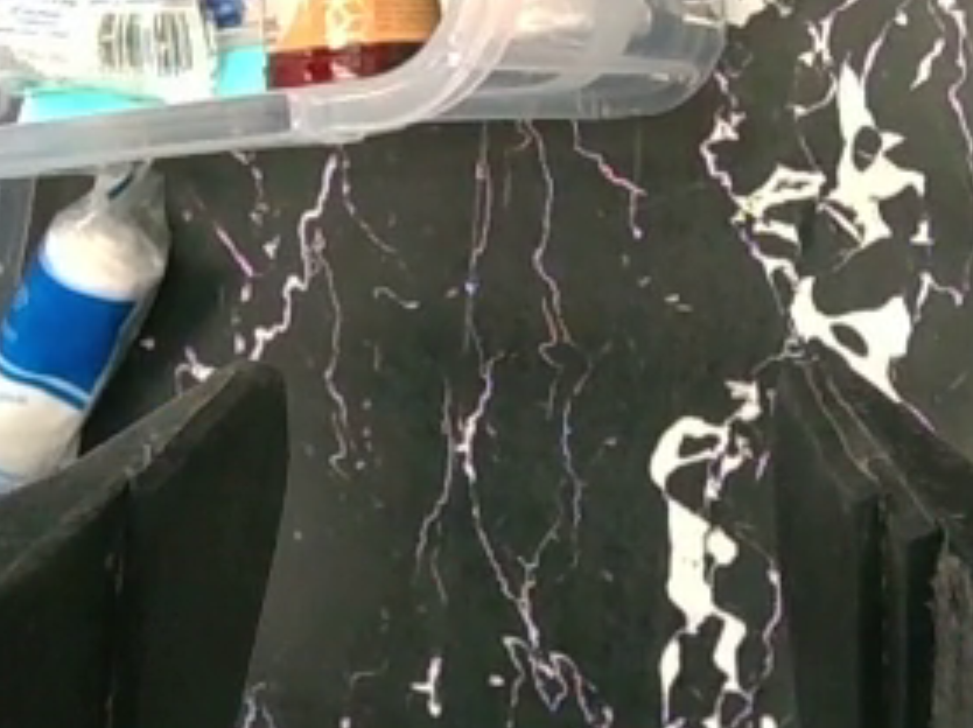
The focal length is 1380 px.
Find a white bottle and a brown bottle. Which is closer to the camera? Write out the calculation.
White bottle: at (64, 334), depth ≈ 36.4 cm
Brown bottle: at (355, 8), depth ≈ 30.5 cm
Depths: 30.5 < 36.4
Closer to the camera: brown bottle
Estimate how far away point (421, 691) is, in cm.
36.2
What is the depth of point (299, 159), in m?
0.366
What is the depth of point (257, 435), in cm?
13.7
